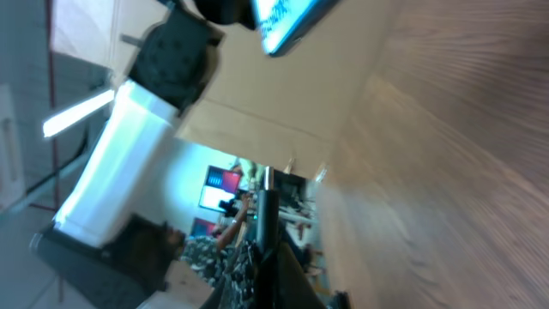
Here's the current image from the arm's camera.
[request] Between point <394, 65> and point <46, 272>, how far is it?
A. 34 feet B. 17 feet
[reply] B
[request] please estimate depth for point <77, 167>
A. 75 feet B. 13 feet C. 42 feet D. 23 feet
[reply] B
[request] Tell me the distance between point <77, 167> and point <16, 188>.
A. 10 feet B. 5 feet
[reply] B
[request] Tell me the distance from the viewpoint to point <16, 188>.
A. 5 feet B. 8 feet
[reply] B
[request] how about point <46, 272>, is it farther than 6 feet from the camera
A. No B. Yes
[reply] B
